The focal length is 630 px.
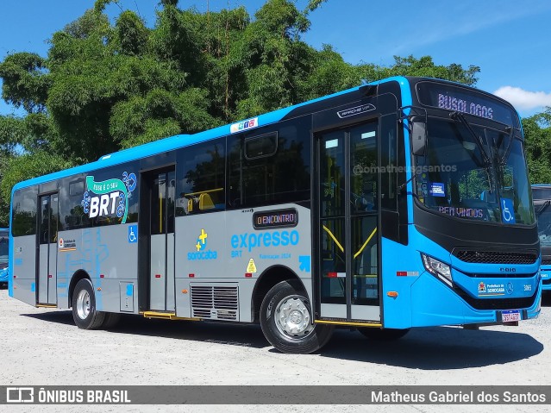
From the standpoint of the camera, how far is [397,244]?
7.43 m

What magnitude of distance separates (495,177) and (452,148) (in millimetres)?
758

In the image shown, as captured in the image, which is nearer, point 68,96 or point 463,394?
point 463,394

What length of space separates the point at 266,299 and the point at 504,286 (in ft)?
10.8

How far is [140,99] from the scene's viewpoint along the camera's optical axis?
2044cm

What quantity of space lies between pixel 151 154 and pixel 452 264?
6589mm

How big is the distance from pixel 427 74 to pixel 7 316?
1738cm

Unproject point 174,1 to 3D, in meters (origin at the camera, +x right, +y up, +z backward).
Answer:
(-4.09, 8.32, -25.66)

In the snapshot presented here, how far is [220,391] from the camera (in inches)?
266

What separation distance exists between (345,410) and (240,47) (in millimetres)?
18135

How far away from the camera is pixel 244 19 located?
1030 inches

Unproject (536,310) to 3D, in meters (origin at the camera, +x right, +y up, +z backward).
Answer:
(3.43, -1.37, -8.30)

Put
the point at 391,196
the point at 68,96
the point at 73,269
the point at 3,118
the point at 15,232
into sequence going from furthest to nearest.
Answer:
the point at 3,118
the point at 68,96
the point at 15,232
the point at 73,269
the point at 391,196

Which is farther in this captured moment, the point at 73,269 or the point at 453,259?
the point at 73,269

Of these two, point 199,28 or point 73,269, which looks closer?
point 73,269

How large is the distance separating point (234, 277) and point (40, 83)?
763 inches

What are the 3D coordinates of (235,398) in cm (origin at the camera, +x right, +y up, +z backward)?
(-40, -195, -643)

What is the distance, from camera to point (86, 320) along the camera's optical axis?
13.4 metres

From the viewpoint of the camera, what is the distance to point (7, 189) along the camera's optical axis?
26101 mm

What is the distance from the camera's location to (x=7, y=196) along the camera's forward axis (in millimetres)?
26633

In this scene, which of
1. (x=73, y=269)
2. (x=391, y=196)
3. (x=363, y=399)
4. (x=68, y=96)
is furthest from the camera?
(x=68, y=96)

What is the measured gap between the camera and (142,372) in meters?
8.01

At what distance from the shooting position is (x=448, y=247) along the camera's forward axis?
737cm
